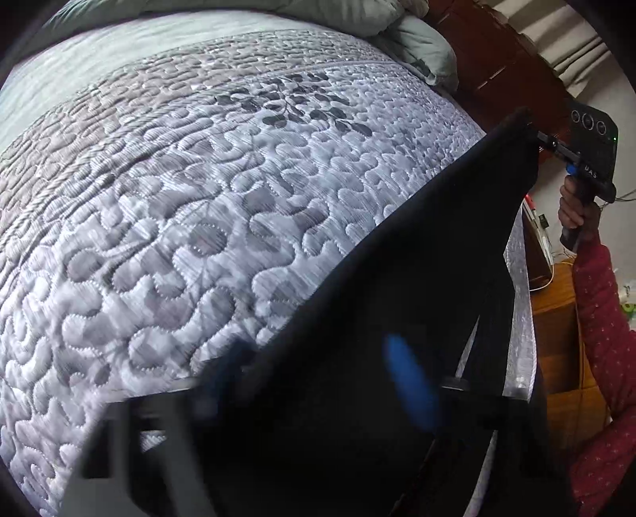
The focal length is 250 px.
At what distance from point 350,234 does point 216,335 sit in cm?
11.5

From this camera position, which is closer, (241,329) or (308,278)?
(241,329)

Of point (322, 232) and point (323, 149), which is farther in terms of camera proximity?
point (323, 149)

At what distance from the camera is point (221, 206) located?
140mm

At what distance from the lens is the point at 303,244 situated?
0.156 m

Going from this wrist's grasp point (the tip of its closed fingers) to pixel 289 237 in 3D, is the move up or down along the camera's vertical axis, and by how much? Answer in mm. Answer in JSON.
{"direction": "up", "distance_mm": 56}

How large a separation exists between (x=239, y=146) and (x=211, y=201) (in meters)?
0.058

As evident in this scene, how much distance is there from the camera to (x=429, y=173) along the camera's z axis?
0.269 m

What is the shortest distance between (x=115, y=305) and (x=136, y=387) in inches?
1.72

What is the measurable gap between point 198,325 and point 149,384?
4.2 cm

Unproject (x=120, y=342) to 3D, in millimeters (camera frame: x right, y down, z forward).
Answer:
(-99, 36, 89)

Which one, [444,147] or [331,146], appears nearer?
[331,146]

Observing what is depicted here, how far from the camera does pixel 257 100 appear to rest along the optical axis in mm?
191

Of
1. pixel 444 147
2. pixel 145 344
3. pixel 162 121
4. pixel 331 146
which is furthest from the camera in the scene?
pixel 444 147

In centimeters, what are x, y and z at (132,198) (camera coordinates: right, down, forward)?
(-11.6, -4.6, 11.6)

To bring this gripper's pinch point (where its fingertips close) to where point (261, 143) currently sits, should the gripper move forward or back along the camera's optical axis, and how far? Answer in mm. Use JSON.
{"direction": "forward", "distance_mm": 42}

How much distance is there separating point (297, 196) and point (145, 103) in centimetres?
17.6

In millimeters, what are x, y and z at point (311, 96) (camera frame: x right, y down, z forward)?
(-6, -198, 226)

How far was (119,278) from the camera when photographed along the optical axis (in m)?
0.099

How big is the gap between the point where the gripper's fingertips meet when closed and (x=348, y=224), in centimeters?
8.8

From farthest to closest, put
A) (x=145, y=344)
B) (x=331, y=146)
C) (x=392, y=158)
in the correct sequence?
(x=392, y=158), (x=331, y=146), (x=145, y=344)

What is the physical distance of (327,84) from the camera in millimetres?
250

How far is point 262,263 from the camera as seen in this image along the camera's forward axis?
0.139 m

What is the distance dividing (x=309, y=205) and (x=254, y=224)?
1.75 inches

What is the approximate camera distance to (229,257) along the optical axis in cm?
13.1

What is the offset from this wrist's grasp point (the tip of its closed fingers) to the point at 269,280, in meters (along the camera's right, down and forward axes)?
(-0.027, -0.029, 0.007)

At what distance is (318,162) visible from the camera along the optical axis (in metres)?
0.190
